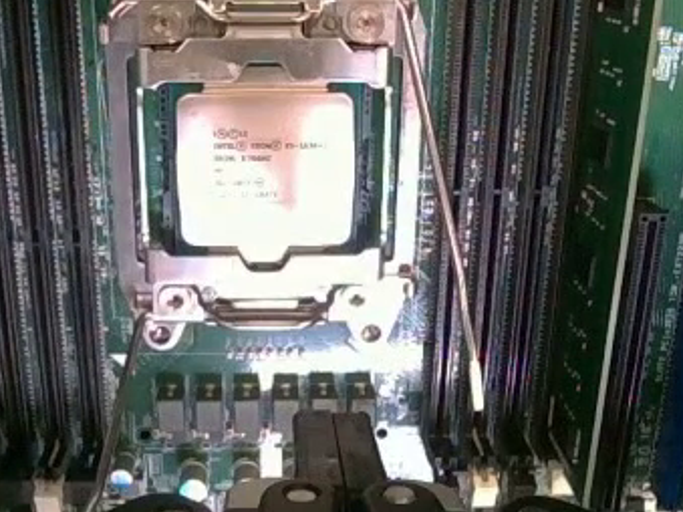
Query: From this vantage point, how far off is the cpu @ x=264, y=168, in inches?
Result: About 7.5in from the camera.
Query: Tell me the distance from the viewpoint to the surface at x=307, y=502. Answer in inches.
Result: Estimated at 4.2in.
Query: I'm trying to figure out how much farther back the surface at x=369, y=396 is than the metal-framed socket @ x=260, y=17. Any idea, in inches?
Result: 1.9in, approximately.
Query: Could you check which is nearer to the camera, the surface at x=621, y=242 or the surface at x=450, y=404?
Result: It's the surface at x=621, y=242.
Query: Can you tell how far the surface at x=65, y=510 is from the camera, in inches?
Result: Depth: 9.0in.
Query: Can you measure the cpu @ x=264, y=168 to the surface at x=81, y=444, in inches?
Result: My estimate is 3.8in.
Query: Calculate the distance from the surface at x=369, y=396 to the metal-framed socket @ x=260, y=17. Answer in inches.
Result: Somewhere around 4.2in.
